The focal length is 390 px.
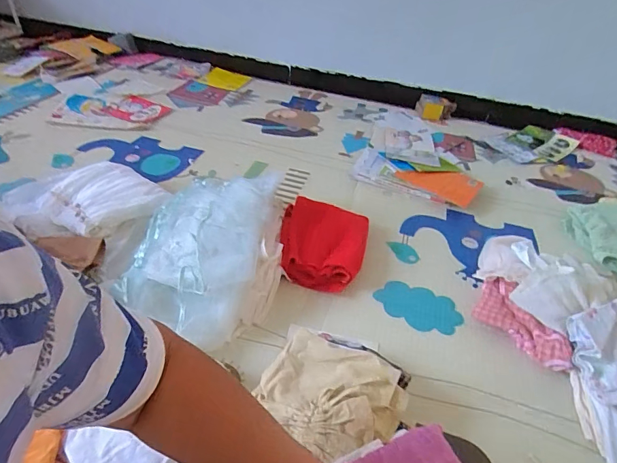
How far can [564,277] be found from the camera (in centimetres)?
65.4

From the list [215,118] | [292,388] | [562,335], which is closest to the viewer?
[292,388]

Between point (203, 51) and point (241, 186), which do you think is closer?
point (241, 186)

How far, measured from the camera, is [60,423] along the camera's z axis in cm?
26.1

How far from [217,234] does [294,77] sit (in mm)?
1012

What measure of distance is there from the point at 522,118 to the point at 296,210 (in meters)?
0.99

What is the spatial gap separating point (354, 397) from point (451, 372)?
22.7 centimetres

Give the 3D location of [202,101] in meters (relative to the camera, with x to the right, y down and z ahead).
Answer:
(-0.366, -0.446, 1.334)

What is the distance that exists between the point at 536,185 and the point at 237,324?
0.95 m

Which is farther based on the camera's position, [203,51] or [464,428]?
[203,51]

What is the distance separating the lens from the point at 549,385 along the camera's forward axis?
620 millimetres

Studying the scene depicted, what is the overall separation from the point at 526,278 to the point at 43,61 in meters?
1.73

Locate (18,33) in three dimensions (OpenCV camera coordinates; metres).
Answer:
(-1.246, -0.850, 1.654)

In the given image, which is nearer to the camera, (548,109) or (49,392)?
(49,392)

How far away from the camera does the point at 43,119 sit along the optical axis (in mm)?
1107

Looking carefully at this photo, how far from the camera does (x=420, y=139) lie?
1.25 metres

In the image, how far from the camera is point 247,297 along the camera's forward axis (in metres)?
0.67

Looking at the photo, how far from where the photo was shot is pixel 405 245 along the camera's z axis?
2.773 feet

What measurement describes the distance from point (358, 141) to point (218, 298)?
29.84 inches

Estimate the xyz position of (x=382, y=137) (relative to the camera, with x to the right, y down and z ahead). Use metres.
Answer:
(0.232, -0.296, 1.226)

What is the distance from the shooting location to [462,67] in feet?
4.08

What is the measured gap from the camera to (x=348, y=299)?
73.0 centimetres

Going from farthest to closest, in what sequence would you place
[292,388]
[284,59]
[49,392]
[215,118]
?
[284,59] > [215,118] > [292,388] > [49,392]
